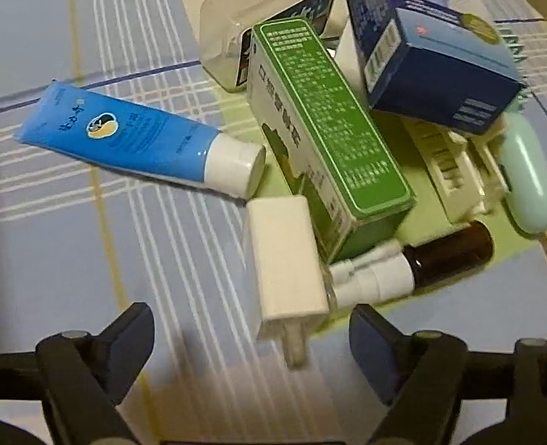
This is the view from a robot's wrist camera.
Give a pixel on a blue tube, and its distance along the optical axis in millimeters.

138,136, 235 millimetres

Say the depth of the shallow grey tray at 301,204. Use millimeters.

no shallow grey tray visible

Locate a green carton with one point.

331,136

